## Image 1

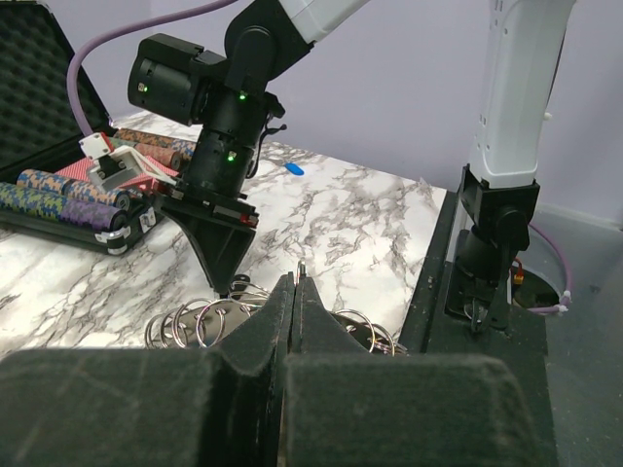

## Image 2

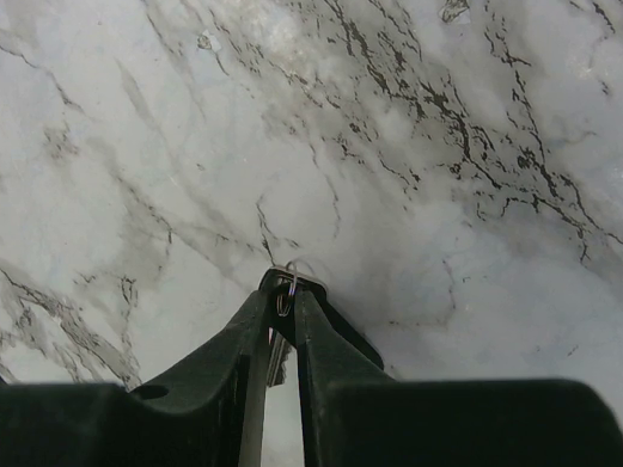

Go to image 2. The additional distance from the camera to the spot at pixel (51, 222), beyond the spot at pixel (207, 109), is 0.043 meters.
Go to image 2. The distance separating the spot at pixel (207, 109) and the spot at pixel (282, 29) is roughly 0.034 meters.
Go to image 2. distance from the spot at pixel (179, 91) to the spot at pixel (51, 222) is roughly 0.087 meters
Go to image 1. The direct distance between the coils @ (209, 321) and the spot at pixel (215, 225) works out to 0.098 meters.
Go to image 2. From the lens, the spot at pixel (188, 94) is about 0.146 meters away.
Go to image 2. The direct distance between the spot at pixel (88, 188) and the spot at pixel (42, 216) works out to 0.031 meters.
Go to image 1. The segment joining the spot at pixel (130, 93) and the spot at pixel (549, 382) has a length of 0.490 meters.
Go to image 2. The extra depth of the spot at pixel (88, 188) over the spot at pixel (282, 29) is 0.046 meters.
